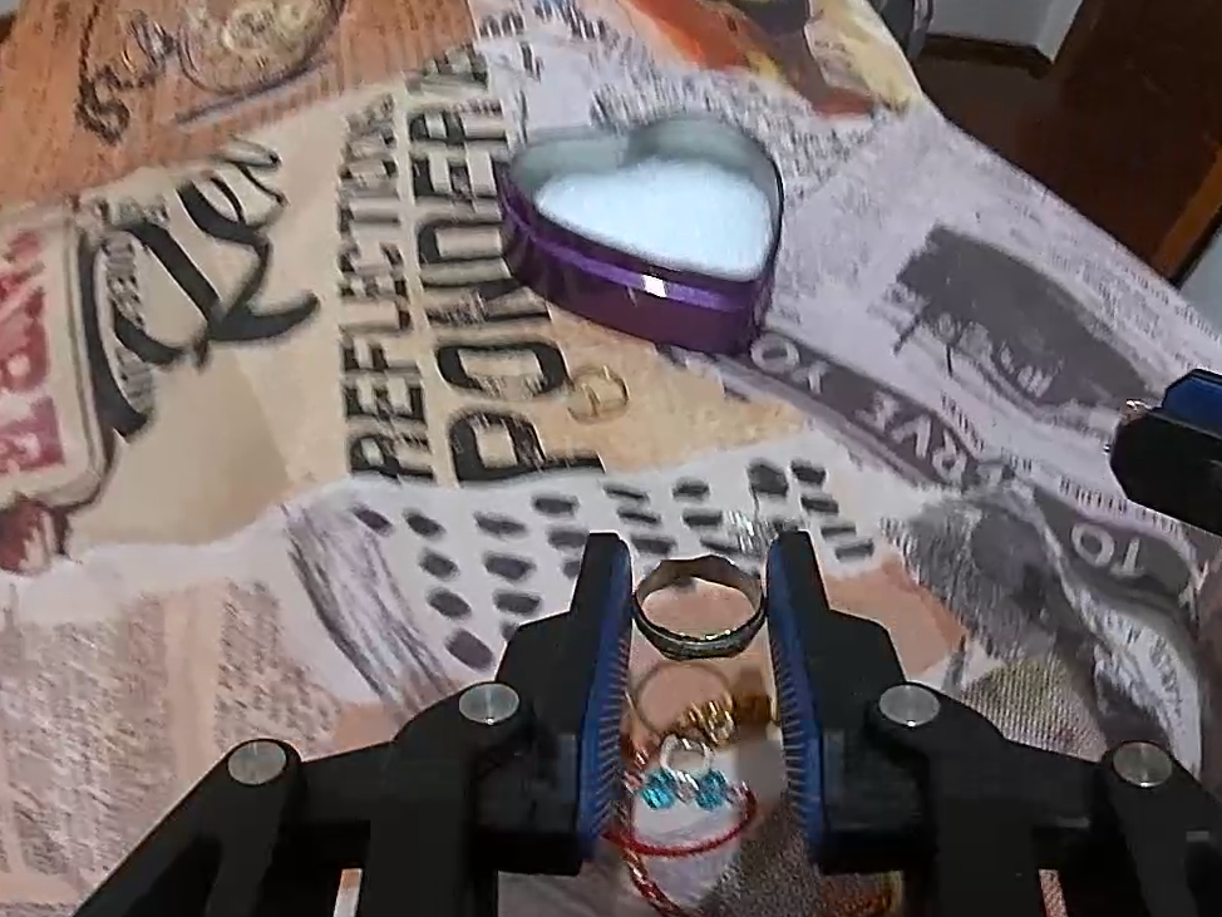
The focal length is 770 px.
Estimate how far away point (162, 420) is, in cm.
19.7
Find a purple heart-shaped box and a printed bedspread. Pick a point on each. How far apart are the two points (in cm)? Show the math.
Purple heart-shaped box: pixel (634, 289), depth ≈ 24.1 cm
Printed bedspread: pixel (201, 435), depth ≈ 19.2 cm
Difference in the image plane ≈ 13.4 cm
Depth difference = 24.1 - 19.2 = 4.9 cm
Straight-line distance = sqrt(difference in the image plane^2 + depth difference^2) = sqrt(13.4^2 + 4.9^2) = 14.3 cm
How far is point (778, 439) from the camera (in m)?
0.23
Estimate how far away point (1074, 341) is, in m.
0.29
